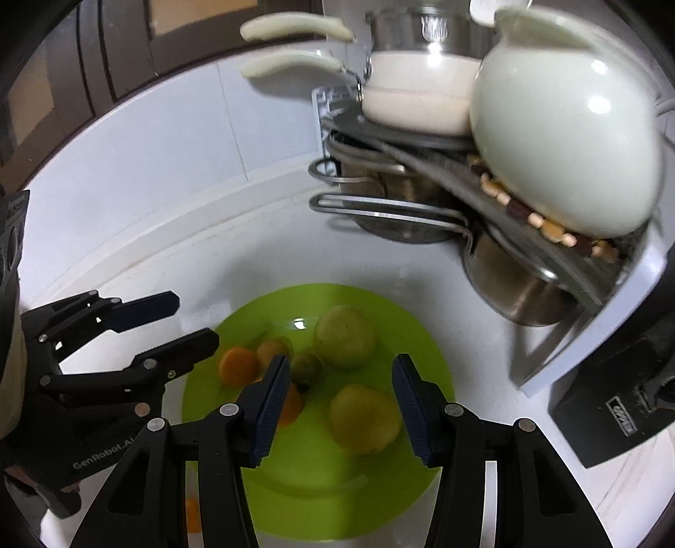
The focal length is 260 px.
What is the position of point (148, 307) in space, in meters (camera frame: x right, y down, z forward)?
(-0.129, 0.012, 0.139)

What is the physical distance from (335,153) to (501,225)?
195 millimetres

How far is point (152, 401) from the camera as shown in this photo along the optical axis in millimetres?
81

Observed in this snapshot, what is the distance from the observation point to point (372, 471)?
150 mm

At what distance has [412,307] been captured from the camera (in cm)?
25.0

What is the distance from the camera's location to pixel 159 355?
10.0 centimetres

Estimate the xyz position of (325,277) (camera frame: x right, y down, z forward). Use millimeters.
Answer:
(-18, -13, 285)

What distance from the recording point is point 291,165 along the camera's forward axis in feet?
1.23

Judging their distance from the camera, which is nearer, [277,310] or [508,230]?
[508,230]

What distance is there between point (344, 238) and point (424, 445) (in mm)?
281

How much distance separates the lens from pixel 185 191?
12.91 inches

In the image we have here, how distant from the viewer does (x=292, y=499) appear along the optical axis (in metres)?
0.14

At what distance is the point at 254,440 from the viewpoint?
0.07 meters

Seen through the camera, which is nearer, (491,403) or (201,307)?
(491,403)

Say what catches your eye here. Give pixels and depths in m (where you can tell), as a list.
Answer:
- black box (612, 405)
- small brown fruit (271, 350)
- lime green plate (321, 498): 0.138 m
- orange (239, 366): 0.189 m
- white kettle (565, 139)
- green apple (345, 336): 0.187 m

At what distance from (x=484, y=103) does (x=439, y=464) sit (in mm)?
181

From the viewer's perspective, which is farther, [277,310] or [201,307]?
[201,307]

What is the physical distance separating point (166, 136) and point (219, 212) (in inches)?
6.06
